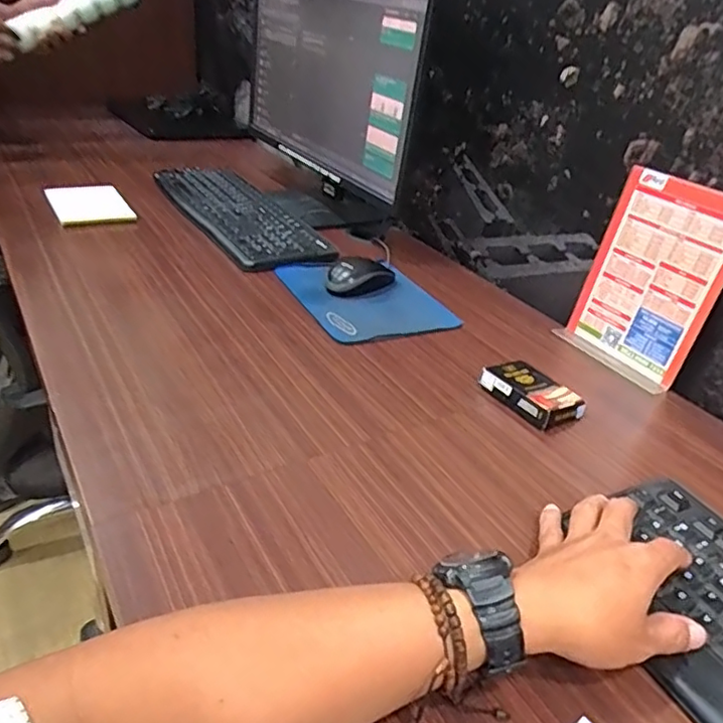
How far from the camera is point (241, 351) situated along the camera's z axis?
2.137ft

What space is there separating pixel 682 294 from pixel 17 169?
1196 mm

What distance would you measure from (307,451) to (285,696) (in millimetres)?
242

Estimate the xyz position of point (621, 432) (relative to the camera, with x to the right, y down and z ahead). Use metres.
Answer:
(0.258, 0.070, 0.599)

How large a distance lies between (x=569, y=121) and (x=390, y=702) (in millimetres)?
709

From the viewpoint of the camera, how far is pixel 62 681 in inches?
10.61

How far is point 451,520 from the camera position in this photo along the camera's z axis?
48.0 cm

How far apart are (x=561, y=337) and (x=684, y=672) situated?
47.7 centimetres

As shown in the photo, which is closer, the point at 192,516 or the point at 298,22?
the point at 192,516

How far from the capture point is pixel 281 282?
32.41 inches

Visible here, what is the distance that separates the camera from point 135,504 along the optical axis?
1.489 feet

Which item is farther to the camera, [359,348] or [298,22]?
[298,22]

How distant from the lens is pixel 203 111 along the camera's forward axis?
165.3 cm

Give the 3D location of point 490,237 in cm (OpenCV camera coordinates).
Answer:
(19.7, -19.0, 92.1)

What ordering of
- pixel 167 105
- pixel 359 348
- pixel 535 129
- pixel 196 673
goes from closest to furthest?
pixel 196 673, pixel 359 348, pixel 535 129, pixel 167 105

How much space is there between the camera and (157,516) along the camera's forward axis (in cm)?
44.8

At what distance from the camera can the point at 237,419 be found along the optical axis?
0.543 meters

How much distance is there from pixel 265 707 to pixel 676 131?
26.60 inches

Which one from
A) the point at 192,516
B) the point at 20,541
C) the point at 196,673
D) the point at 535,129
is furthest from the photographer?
the point at 20,541

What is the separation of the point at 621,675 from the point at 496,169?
70.3 cm

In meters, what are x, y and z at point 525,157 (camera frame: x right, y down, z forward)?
(0.229, -0.285, 0.844)

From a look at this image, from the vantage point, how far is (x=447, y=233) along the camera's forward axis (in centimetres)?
101.0

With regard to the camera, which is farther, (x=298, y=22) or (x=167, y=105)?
(x=167, y=105)
